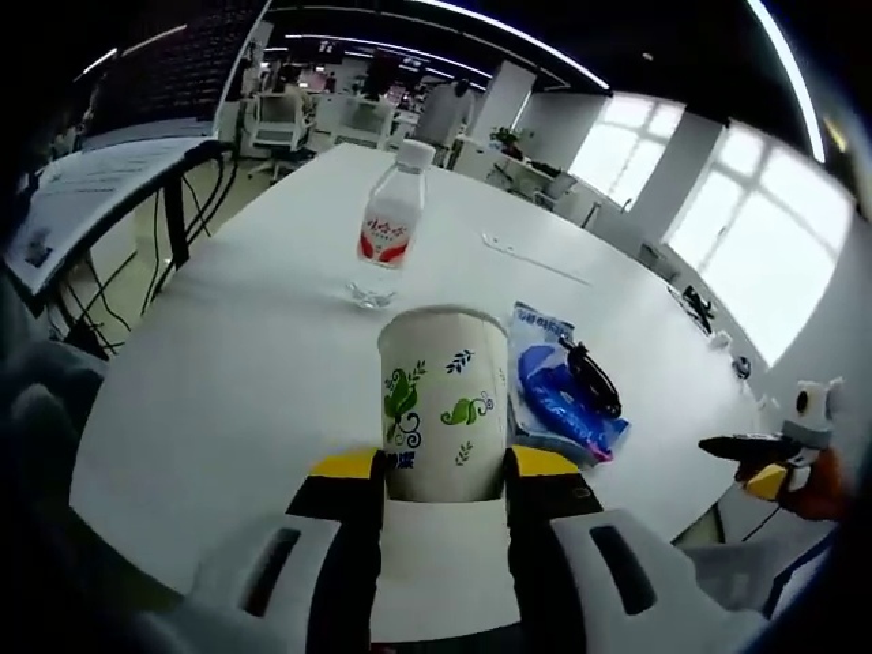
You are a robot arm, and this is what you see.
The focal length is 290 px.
To pick up the paper cup, how wide is it across in inches?
2.0
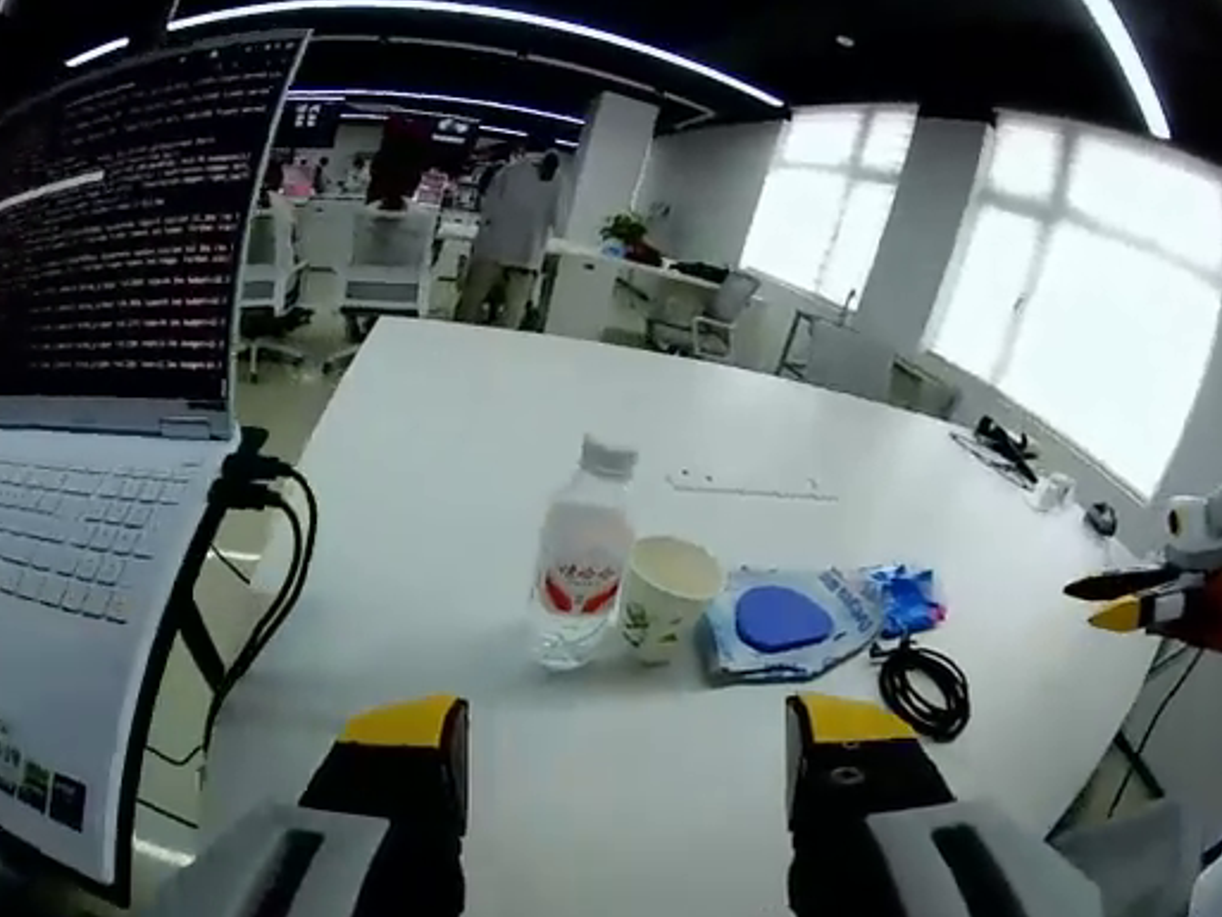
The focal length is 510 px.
To pick up the bottle, how wide is it across in inches?
2.1
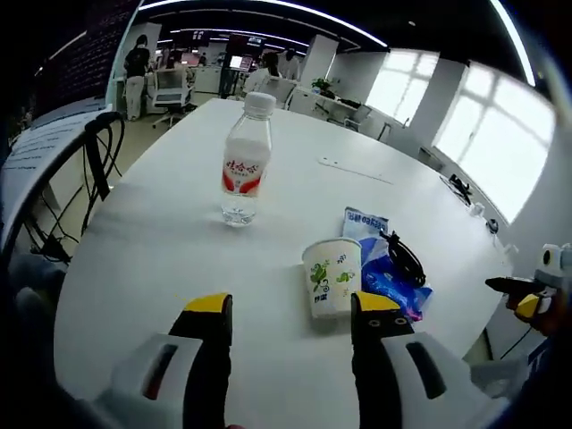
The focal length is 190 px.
To pick up the plastic bottle, how wide is it across in inches?
1.9
